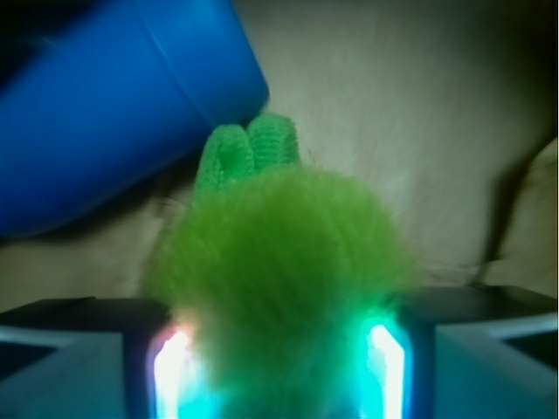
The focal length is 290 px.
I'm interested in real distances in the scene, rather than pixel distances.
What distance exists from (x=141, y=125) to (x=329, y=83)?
2.37 inches

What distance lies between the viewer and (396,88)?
0.297 ft

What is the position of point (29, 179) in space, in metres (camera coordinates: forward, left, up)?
(0.064, 0.055, 0.008)

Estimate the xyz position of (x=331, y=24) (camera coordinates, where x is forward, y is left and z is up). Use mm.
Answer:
(89, -21, 61)

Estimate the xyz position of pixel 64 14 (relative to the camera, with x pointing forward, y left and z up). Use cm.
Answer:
(8.0, 6.2, 6.1)

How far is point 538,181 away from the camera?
0.09 m

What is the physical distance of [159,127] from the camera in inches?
2.45

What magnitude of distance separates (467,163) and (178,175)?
3.68 inches

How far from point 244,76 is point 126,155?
0.03 meters

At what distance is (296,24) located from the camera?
9.0 cm

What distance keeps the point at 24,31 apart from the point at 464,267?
0.16 metres

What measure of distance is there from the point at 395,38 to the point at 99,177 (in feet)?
0.32

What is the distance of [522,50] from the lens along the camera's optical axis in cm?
8.5

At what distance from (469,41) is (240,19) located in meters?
0.08

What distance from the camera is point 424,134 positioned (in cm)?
9.1

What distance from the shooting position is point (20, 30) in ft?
0.26

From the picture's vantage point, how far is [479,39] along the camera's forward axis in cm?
8.7

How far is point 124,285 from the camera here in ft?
0.30
